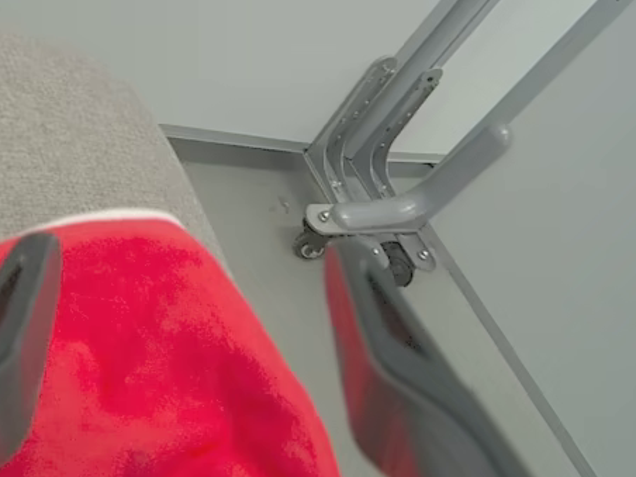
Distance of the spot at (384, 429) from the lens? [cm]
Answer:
9 centimeters
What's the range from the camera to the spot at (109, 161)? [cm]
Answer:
29 centimeters
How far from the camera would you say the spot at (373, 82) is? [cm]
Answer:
84 centimeters
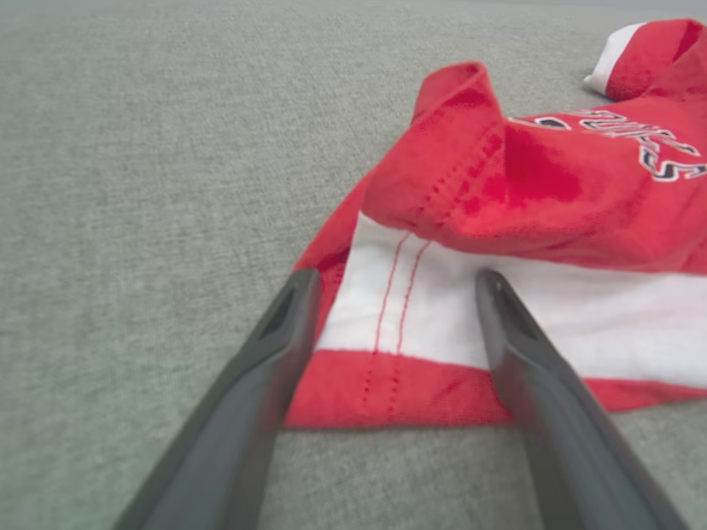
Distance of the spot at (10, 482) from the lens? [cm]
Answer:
8 centimeters
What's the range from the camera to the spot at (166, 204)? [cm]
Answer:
12 centimeters
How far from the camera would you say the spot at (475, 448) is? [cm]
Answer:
8 centimeters
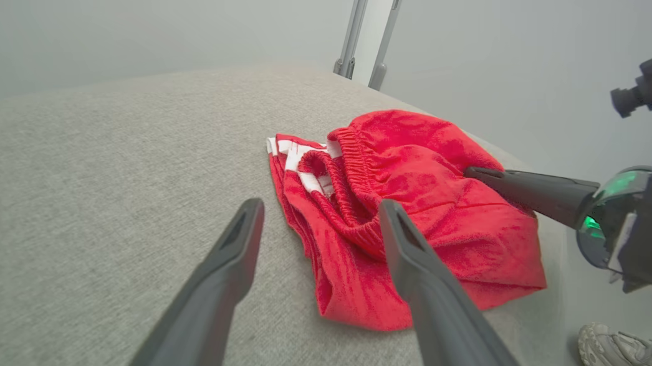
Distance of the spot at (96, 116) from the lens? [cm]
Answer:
25 centimeters
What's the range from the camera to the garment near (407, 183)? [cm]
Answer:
19 centimeters
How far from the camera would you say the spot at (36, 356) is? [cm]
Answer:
11 centimeters
